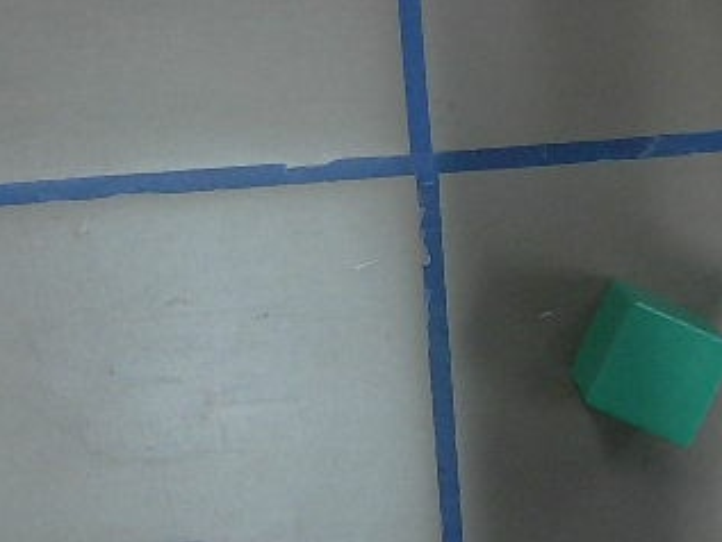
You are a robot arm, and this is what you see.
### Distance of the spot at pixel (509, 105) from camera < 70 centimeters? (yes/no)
Yes.

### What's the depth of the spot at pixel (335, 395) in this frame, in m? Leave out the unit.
0.500

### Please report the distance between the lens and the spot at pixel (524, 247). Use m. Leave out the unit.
0.482

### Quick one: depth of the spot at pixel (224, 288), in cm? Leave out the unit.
49.2

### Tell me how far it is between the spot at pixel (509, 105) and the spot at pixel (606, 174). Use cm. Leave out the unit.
5.5

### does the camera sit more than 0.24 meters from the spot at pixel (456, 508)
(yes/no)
Yes.

